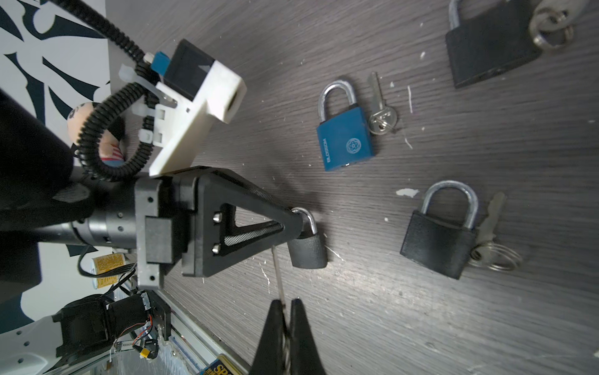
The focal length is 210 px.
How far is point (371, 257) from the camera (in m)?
0.16
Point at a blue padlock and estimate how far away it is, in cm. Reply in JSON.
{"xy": [344, 134], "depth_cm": 15.1}
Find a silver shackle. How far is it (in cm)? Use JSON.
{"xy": [458, 185], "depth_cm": 11.7}
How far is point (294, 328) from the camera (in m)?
0.07
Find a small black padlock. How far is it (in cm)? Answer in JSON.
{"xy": [437, 245], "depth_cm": 12.1}
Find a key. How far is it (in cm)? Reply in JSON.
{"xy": [383, 117], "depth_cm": 14.5}
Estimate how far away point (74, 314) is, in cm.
34.9
